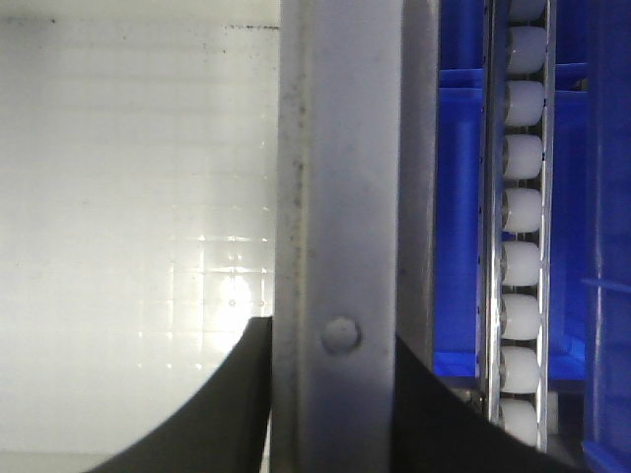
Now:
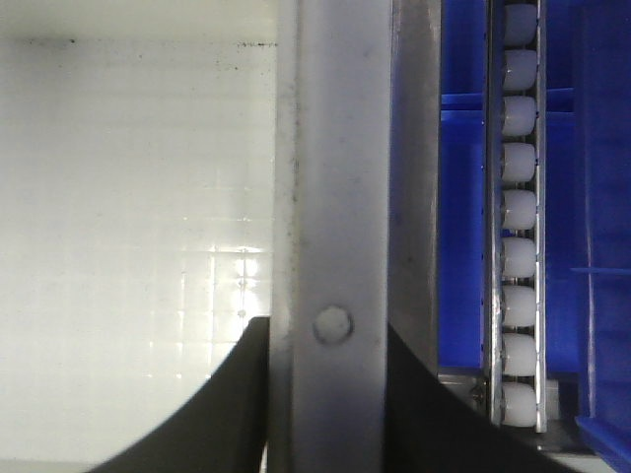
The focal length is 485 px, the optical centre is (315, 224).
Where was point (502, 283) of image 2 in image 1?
[502, 292]
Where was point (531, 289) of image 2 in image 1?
[534, 298]
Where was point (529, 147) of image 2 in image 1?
[535, 139]
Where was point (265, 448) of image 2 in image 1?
moved
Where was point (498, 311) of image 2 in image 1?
[497, 323]
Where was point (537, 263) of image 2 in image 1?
[541, 270]
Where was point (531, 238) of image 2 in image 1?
[535, 242]
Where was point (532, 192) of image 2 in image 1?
[538, 191]
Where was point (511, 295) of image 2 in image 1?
[511, 305]
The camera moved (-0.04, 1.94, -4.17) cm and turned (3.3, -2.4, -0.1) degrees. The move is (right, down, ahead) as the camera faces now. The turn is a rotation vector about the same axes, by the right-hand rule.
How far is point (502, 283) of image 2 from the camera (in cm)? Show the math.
Match in image 1: (502, 292)
Lens distortion: small
Without the rotation = (502, 292) rotated by (-3.3, 2.4, 0.1) degrees = (528, 323)
Disparity in y = 323 − 283 = 40 px
Pixels from centre = 323 − 224 = 99 px
Depth = (focal length × move down − pixels from centre × move ahead) / disparity = (485 × 1.94 − 99 × (-4.17)) / 40 = (940.9 − (-412.83)) / 40 = 1353.73 / 40 = 33.8 cm
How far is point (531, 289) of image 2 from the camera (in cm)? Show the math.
Match in image 1: (534, 298)
Lens distortion: small
Without the rotation = (534, 298) rotated by (-3.3, 2.4, 0.1) degrees = (561, 329)
Disparity in y = 329 − 289 = 40 px
Pixels from centre = 329 − 224 = 105 px
Depth = (focal length × move down − pixels from centre × move ahead) / disparity = (485 × 1.94 − 105 × (-4.17)) / 40 = (940.9 − (-437.85)) / 40 = 1378.75 / 40 = 34.5 cm
